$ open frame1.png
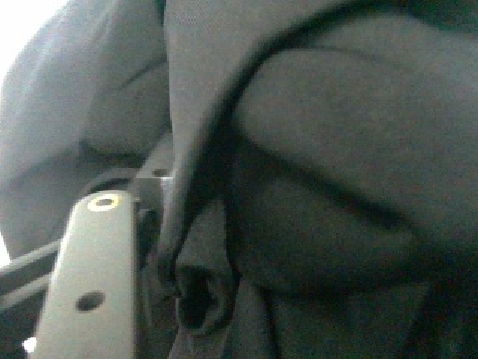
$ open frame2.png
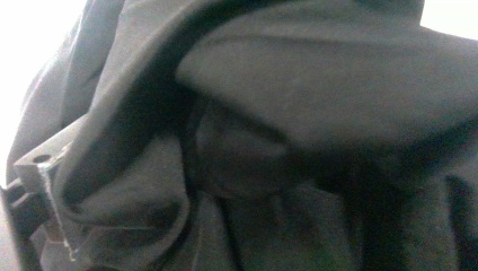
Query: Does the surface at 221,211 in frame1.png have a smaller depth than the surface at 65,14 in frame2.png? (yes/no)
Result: yes
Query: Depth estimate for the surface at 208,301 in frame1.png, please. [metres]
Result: 0.083 metres
